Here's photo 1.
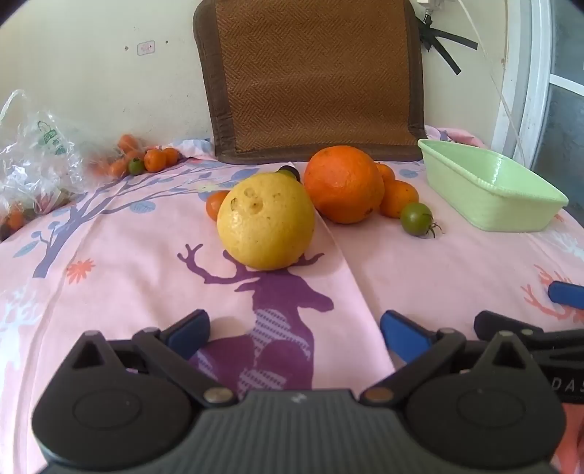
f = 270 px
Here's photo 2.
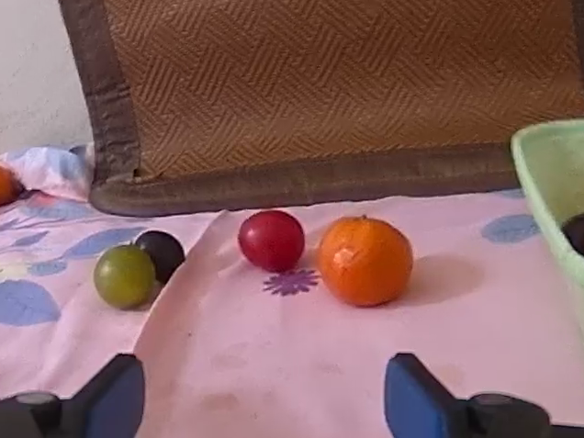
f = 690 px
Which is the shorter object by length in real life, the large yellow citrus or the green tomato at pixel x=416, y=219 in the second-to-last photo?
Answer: The green tomato
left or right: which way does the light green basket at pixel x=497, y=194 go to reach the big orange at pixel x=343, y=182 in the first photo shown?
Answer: Left
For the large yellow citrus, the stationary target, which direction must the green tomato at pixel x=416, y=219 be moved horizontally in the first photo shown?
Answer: Left
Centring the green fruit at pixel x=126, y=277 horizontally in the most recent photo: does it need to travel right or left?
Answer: Right
